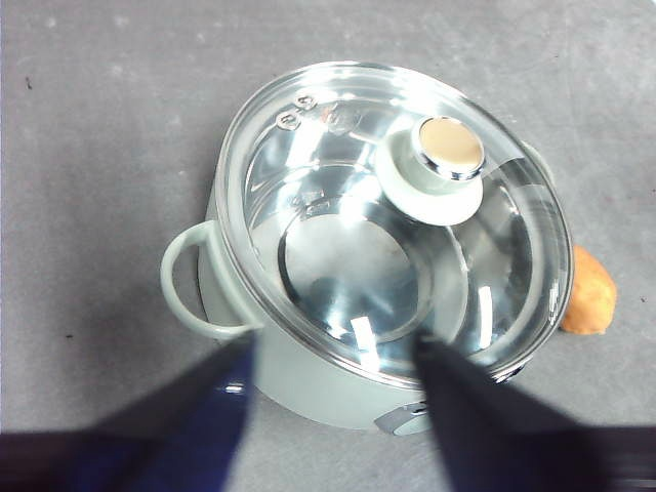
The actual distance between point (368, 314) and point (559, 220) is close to 6.2 inches.
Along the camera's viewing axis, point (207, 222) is 10.9 inches out.
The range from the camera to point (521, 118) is 23.5 inches.
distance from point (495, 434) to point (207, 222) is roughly 8.9 inches
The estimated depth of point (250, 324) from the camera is 10.0 inches.
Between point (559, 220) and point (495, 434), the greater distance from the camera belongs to point (559, 220).
